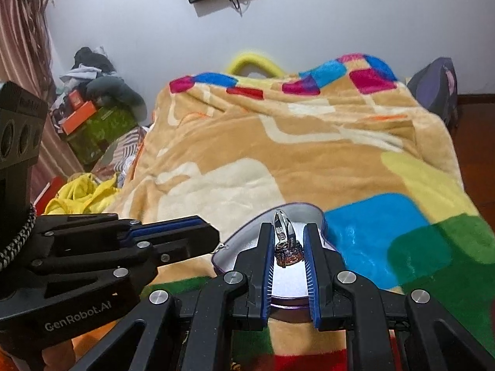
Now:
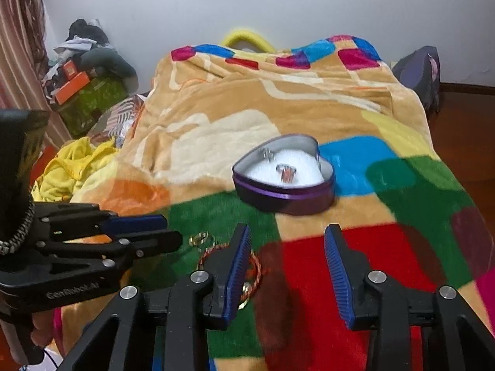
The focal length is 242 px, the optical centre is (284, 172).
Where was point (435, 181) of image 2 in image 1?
[474, 253]
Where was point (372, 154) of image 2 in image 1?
[396, 222]
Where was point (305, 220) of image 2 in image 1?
[305, 329]
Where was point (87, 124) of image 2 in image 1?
[96, 154]
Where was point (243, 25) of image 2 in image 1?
[248, 47]
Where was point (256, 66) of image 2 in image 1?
[261, 96]
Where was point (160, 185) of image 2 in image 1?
hidden
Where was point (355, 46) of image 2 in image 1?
[367, 65]
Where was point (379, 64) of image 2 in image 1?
[396, 85]
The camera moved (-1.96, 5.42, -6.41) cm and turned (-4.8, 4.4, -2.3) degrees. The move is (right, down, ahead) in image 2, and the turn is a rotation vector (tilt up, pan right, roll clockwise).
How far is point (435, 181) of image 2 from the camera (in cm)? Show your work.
In image 1: (474, 253)
Lens distortion: too large to triangulate
Depth by eye ≈ 23.6 cm
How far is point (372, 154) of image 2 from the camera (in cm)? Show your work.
In image 1: (396, 222)
Lens distortion: too large to triangulate
Depth by eye ≈ 27.6 cm
